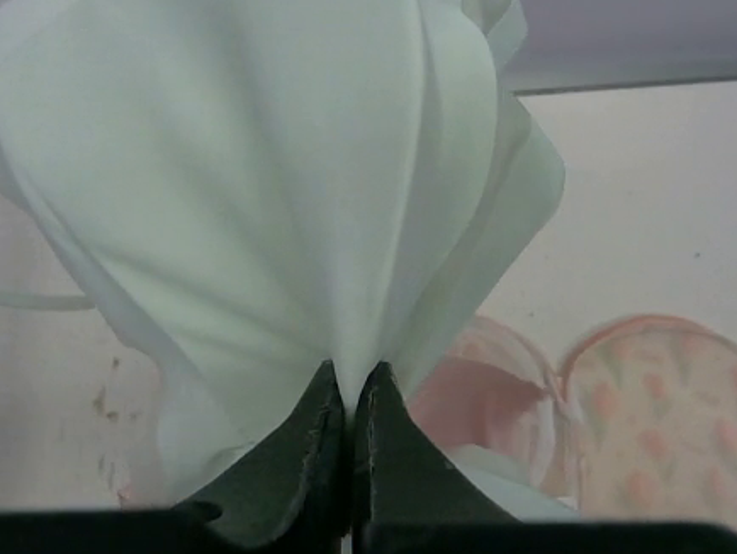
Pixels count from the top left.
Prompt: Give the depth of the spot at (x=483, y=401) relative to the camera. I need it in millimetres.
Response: 491

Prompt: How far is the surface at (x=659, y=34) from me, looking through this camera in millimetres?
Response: 639

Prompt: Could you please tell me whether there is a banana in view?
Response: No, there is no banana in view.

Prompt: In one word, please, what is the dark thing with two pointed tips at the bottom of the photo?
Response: Gripper

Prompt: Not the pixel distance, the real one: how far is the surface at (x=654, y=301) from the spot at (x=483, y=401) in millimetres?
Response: 194

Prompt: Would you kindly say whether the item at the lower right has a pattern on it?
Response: Yes, it does.

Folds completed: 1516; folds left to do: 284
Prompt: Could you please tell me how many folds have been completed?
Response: 1516 folds have been completed.

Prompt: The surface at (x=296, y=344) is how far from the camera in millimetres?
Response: 157

